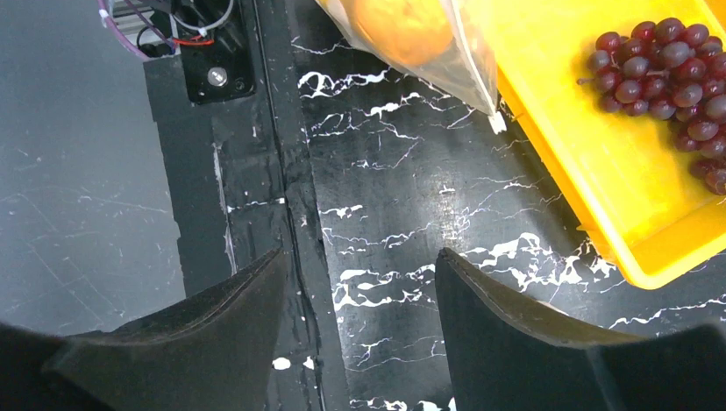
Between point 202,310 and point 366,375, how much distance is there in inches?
13.32

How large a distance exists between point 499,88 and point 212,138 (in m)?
0.293

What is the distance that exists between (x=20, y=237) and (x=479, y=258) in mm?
482

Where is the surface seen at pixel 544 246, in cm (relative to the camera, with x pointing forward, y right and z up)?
(38.0, 18.4, -4.1)

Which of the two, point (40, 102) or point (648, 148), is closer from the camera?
point (648, 148)

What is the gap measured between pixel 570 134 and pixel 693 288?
0.648ft

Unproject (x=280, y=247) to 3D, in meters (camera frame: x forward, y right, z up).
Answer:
(0.393, -0.085, -0.043)

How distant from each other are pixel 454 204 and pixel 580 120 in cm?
15.2

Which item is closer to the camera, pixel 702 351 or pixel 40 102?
pixel 702 351

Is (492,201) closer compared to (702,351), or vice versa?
(702,351)

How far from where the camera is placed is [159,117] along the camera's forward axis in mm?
398

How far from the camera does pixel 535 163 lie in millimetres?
382

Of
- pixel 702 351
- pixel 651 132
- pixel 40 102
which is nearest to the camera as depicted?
pixel 702 351

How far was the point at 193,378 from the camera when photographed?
69 millimetres

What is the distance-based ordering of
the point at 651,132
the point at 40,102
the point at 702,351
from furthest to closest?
the point at 40,102
the point at 651,132
the point at 702,351

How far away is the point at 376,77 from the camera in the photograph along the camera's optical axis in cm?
39.0

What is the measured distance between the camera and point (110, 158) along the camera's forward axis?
0.399 metres

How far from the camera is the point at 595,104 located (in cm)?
37.8

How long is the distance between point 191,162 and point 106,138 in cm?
9.6

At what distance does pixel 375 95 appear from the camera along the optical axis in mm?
389

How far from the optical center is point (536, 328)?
7.5 cm

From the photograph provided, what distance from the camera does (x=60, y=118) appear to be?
0.402m

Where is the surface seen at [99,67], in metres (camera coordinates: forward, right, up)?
(0.401, -0.279, 0.147)
